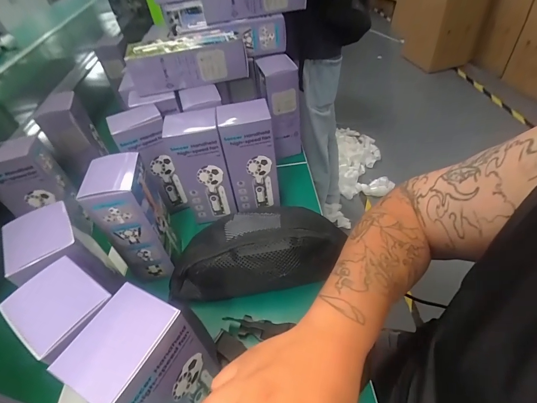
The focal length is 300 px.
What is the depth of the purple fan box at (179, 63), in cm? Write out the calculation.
Edges: (127, 72), (246, 51)
True span ≈ 21.4 cm
Span in the image = √((246 - 127)² + (72 - 51)²) = 121 px
Depth = focal length × true span / span in the image = 300 × 21.4 / 121 = 53.1 cm
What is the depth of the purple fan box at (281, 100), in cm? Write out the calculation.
Edges: (274, 54), (287, 157)
True span ≈ 21.5 cm
Span in the image = √((287 - 274)² + (157 - 54)²) = 104 px
Depth = focal length × true span / span in the image = 300 × 21.5 / 104 = 62.0 cm
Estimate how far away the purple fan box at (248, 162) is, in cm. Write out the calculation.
Edges: (240, 102), (256, 207)
True span ≈ 18.3 cm
Span in the image = √((256 - 240)² + (207 - 102)²) = 106 px
Depth = focal length × true span / span in the image = 300 × 18.3 / 106 = 51.8 cm
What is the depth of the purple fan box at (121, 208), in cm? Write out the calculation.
Edges: (97, 158), (162, 278)
True span ≈ 20.0 cm
Span in the image = √((162 - 97)² + (278 - 158)²) = 136 px
Depth = focal length × true span / span in the image = 300 × 20.0 / 136 = 44.1 cm
